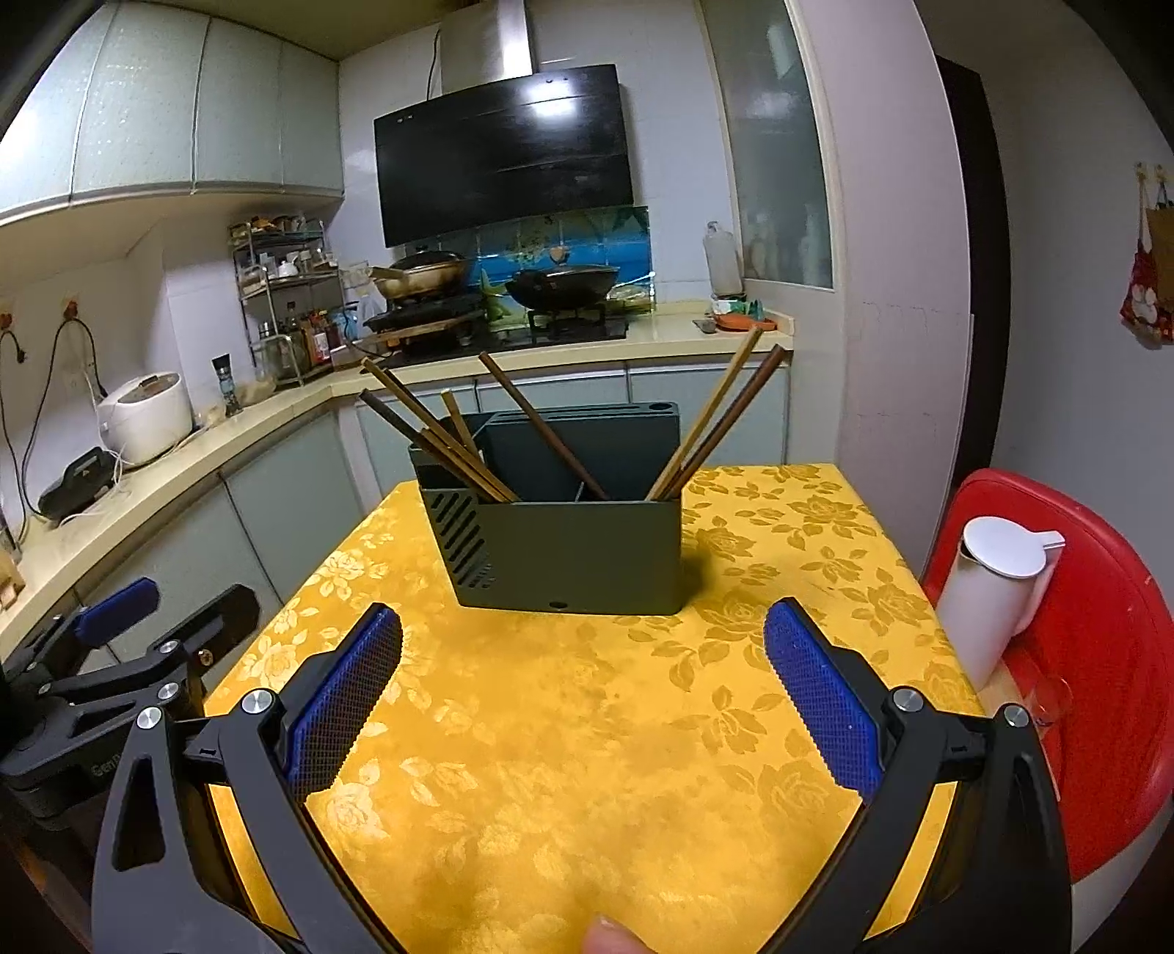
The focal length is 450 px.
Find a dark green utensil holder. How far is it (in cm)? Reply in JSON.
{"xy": [560, 551], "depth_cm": 35.3}
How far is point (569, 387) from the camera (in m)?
1.028
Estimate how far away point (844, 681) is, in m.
0.072
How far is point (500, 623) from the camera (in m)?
0.382
